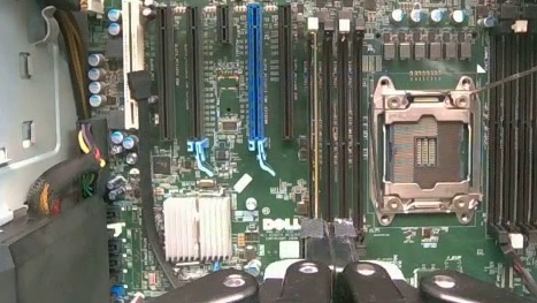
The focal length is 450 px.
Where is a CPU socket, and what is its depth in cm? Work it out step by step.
Pixel: (426, 131)
Opposite edges: (424, 92), (426, 214)
Size in the image = sqrt((426 - 424)**2 + (214 - 92)**2) = 122 px
True size ~ 8.4 cm
Depth = focal length * true size / size in the image = 450 * 8.4 / 122 = 31.0 cm
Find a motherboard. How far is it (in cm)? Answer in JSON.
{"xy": [367, 91], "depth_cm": 31.3}
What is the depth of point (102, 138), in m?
0.304
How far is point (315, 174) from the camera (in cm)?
31.2
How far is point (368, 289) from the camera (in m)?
0.099
